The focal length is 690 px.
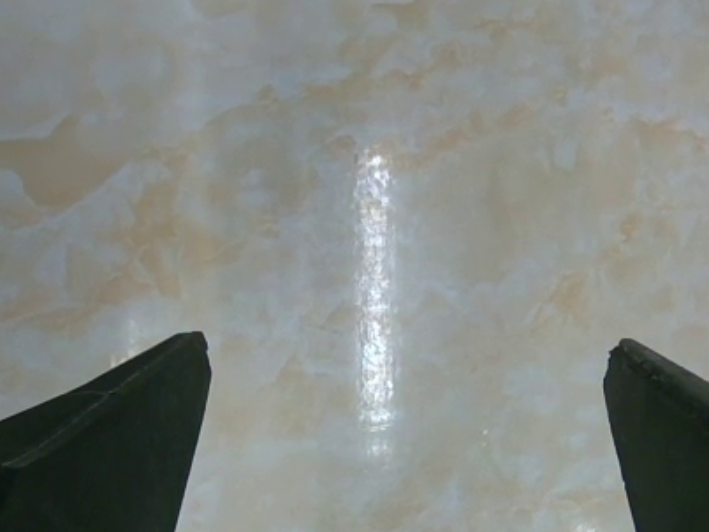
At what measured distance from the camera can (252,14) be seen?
261 millimetres

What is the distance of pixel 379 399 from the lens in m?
0.305

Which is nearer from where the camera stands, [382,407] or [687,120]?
[382,407]

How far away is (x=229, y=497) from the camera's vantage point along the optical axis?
287mm

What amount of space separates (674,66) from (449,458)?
22.4 centimetres

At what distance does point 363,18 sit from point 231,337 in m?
0.138

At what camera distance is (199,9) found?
0.833 feet

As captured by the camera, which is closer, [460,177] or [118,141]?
[118,141]

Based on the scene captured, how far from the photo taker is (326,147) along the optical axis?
0.914 feet

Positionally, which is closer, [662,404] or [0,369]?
[662,404]

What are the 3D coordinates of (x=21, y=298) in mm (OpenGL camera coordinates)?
(-117, -12, -248)

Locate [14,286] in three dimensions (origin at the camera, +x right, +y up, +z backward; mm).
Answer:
(-119, -7, -247)

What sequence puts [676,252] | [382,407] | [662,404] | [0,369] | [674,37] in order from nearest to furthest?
[662,404] < [0,369] < [382,407] < [674,37] < [676,252]

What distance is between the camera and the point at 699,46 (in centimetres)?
33.8

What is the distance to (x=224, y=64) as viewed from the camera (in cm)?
26.0

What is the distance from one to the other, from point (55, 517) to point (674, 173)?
33.6 centimetres

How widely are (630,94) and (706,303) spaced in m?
0.127

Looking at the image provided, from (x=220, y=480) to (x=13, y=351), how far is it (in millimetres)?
94

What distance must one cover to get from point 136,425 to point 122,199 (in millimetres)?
157

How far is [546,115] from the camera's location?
0.312 m

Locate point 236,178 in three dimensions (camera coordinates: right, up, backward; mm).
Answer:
(-45, 33, -268)

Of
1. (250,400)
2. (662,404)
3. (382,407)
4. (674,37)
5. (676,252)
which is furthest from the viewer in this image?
(676,252)

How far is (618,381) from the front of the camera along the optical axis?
136mm
